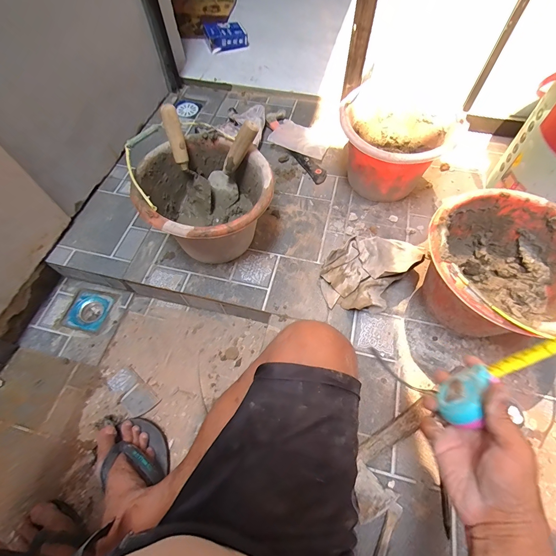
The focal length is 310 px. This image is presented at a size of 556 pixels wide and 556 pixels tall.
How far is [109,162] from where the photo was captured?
932 millimetres

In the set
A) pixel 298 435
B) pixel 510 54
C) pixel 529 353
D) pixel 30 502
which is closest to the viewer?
pixel 529 353

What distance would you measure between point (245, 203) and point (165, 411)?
51.3 centimetres

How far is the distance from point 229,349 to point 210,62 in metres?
1.133

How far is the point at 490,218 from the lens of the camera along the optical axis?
65.1 cm

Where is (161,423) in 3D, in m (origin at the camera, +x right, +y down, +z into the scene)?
(-0.250, 0.312, 0.659)

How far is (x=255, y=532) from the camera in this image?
37.7cm

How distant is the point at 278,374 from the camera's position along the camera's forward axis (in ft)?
1.462

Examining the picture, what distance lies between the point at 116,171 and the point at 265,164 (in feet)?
1.891

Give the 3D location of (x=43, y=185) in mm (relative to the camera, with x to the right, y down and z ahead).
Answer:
(-583, -229, 763)

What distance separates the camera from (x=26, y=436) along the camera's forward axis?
0.655m

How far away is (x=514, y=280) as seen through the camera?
2.040ft

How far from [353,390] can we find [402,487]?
0.226 metres

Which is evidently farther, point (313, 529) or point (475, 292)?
point (475, 292)

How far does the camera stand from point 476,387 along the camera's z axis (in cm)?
34.4

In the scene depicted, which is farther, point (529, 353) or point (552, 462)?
point (552, 462)

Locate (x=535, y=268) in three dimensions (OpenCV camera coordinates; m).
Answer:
(0.512, -0.020, 0.610)

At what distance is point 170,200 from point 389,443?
0.692 meters

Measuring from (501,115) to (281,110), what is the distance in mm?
665

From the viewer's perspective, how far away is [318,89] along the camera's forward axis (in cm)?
110.7

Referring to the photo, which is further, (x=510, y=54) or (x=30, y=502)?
(x=510, y=54)

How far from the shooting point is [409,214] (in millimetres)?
815

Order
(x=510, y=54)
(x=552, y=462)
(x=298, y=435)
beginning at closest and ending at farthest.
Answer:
(x=298, y=435) < (x=552, y=462) < (x=510, y=54)
